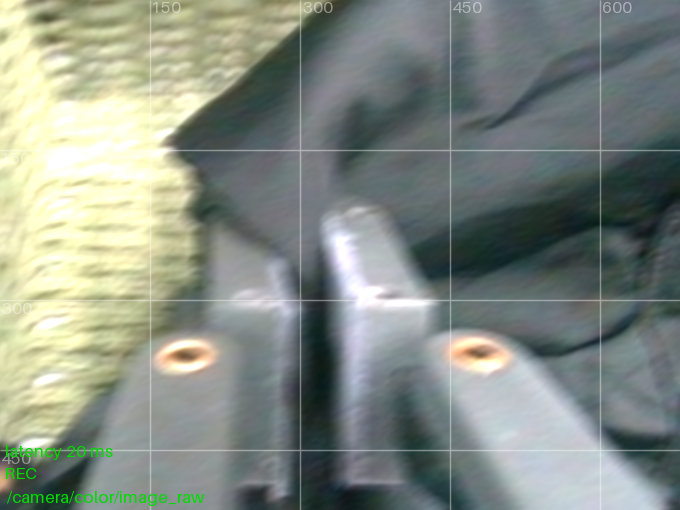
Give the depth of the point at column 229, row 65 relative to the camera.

31.7 centimeters

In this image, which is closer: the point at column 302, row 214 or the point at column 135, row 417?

the point at column 135, row 417

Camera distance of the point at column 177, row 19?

29.1 centimeters

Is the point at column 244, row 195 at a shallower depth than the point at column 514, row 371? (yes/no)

no

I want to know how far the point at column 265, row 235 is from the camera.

9.2 centimeters

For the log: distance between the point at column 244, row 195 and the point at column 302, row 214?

0.9 centimeters

